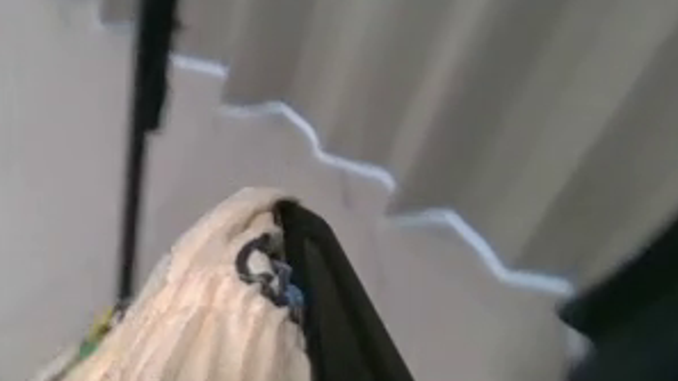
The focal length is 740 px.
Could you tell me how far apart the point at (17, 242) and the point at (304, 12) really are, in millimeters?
694 mm
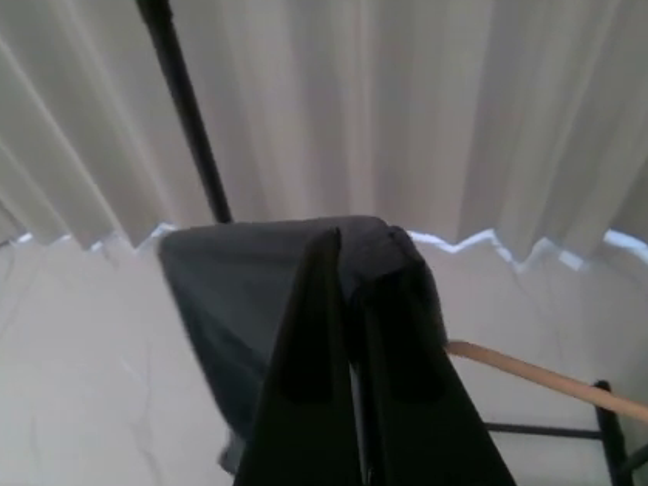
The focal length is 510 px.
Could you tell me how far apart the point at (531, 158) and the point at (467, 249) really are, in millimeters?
365 mm
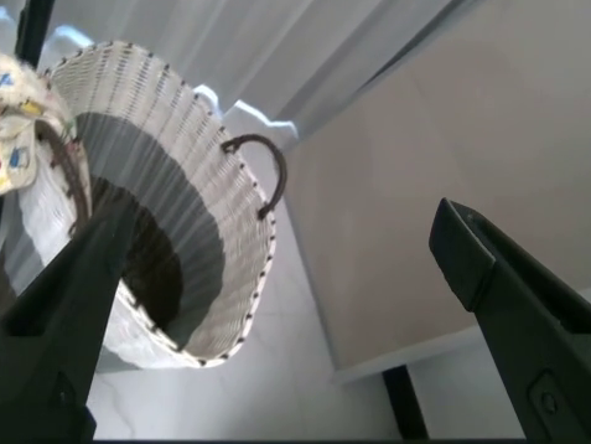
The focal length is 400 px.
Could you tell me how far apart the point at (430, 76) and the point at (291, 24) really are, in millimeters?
437 mm
